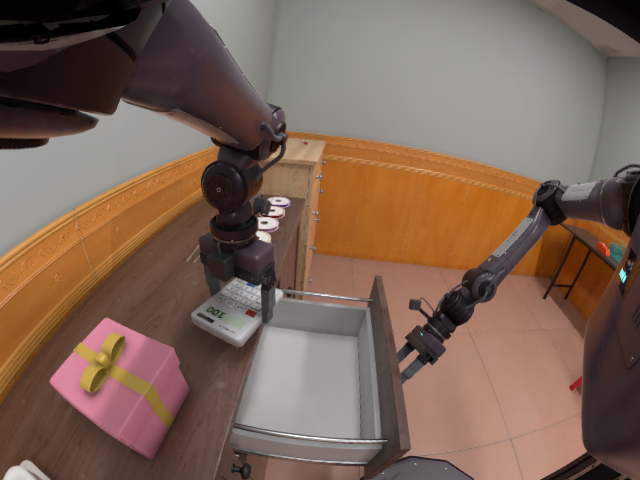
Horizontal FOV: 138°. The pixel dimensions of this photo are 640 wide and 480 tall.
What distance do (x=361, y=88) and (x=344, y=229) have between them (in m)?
1.103

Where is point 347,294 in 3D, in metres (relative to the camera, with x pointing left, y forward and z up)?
(-0.192, 1.825, -0.381)

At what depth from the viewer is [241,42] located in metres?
1.040

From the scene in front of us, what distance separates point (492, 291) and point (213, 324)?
1.816ft

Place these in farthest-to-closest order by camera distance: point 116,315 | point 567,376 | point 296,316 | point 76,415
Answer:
point 567,376 → point 296,316 → point 116,315 → point 76,415

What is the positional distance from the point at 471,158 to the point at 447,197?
1.242ft

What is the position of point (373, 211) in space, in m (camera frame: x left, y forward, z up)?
(-0.421, 2.056, 0.224)

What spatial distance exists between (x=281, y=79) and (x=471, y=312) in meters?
1.829

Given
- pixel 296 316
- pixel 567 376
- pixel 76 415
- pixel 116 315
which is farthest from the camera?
pixel 567 376

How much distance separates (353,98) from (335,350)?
164.3 cm

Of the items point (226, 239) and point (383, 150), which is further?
point (383, 150)

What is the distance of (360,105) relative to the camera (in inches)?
66.83

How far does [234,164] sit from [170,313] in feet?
1.122

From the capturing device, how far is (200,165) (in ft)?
3.114

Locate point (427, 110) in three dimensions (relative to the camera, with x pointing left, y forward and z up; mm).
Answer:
(-781, 1664, 940)

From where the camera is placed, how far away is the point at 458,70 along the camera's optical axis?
1.488 meters

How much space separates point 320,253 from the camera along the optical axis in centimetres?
226.4

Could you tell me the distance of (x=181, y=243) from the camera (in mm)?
684

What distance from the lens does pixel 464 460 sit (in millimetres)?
772

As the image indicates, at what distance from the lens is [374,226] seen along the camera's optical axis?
2.114 metres

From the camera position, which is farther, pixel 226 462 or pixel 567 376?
pixel 567 376

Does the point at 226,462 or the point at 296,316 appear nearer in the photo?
the point at 226,462

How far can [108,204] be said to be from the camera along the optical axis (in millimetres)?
489
